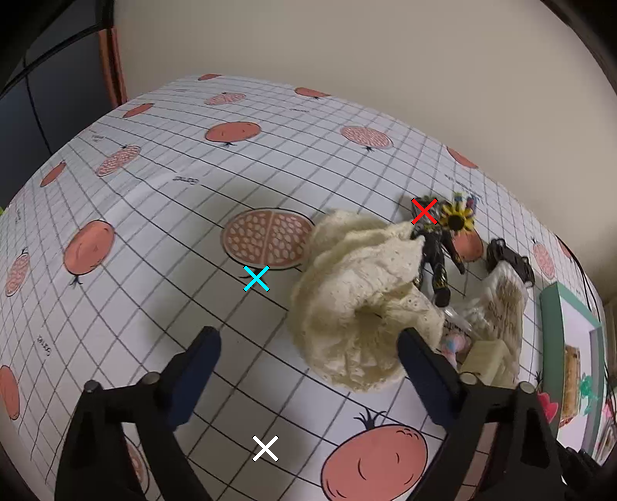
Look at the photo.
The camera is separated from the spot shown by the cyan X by 0.156 m.
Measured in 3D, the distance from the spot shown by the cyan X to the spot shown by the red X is 0.140 m.
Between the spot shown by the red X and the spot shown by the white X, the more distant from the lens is the spot shown by the red X.
